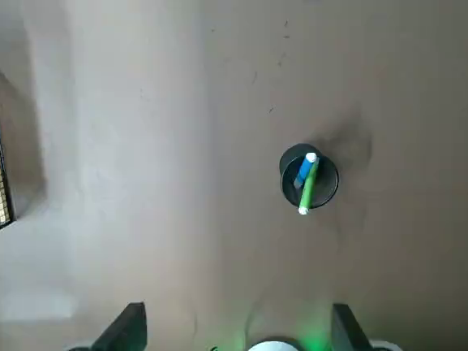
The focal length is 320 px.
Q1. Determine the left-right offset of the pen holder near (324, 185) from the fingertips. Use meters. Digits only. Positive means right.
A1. +0.113

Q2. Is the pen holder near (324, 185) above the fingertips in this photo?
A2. yes

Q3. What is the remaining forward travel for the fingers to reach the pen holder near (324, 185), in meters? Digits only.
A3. 0.350

